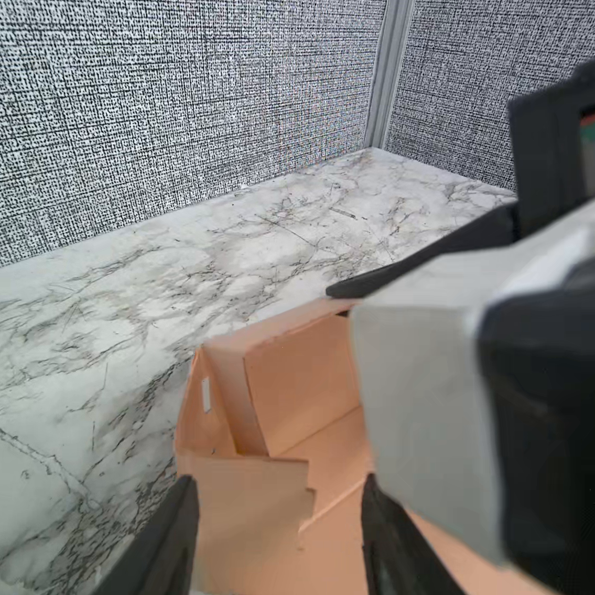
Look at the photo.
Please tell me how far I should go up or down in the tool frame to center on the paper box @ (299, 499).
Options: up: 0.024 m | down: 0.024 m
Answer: down: 0.024 m
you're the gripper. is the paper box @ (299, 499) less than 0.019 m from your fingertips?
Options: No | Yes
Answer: No
